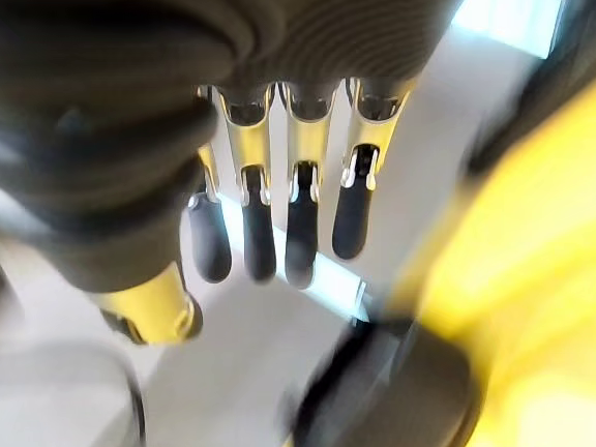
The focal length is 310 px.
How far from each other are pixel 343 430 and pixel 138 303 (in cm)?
11.1

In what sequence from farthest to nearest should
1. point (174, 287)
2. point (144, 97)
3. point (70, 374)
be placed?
1. point (70, 374)
2. point (174, 287)
3. point (144, 97)

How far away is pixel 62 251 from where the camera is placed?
0.057 m

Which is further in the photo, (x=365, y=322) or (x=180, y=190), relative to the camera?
(x=365, y=322)

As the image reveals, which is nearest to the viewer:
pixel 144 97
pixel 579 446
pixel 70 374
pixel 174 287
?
pixel 144 97

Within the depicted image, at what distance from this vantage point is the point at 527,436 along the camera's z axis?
13.4cm

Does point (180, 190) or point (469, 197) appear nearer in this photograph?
point (180, 190)

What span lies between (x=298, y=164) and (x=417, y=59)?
0.230 ft

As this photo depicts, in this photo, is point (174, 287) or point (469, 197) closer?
point (174, 287)

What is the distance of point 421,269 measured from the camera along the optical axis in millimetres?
154

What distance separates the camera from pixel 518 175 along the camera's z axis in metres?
0.142

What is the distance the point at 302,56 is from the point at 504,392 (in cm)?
15.6

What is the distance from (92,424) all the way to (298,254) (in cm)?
87.3

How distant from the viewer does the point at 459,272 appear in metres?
0.145

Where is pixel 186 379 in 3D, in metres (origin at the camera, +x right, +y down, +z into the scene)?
(-0.276, 0.387, 0.749)

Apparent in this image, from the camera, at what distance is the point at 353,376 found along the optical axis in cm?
14.5

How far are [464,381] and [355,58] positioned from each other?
0.137 m

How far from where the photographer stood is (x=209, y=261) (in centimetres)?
14.1

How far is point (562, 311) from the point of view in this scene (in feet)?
0.444

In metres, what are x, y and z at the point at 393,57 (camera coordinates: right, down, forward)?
(0.021, -0.037, 0.073)

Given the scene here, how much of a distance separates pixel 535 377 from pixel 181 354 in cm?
80.2

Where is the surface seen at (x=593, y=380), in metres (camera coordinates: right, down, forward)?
(0.120, 0.064, 0.129)

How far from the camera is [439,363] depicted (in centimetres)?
14.0
